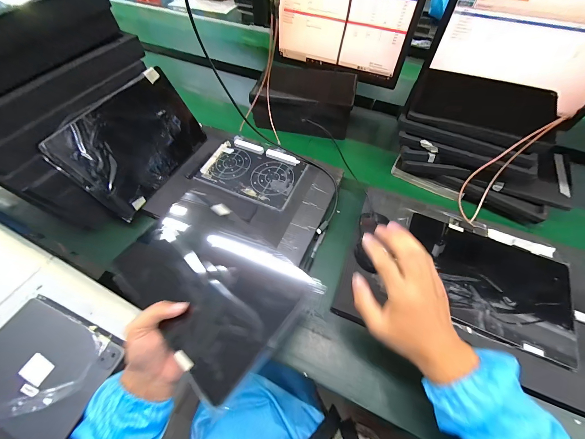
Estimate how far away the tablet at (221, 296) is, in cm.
32.6
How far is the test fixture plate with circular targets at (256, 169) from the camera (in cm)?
54.5
